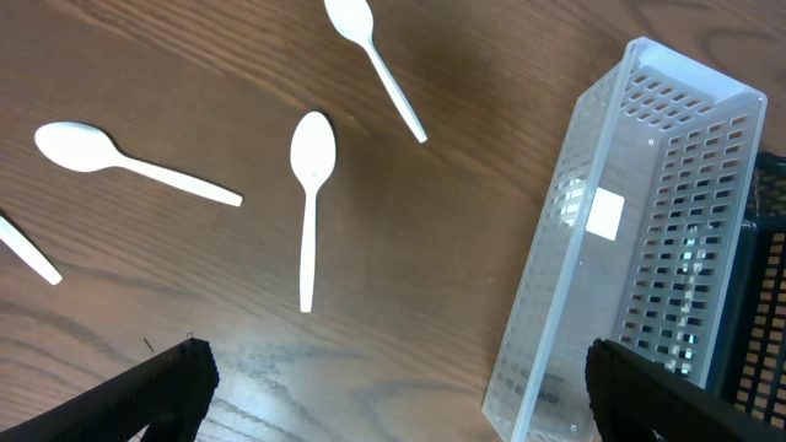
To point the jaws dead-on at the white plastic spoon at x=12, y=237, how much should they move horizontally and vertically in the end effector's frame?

Left 295 mm / down 73 mm

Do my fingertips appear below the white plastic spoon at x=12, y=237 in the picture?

Yes

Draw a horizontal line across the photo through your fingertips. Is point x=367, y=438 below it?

Yes

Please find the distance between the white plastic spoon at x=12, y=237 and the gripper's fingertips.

Approx. 361 mm

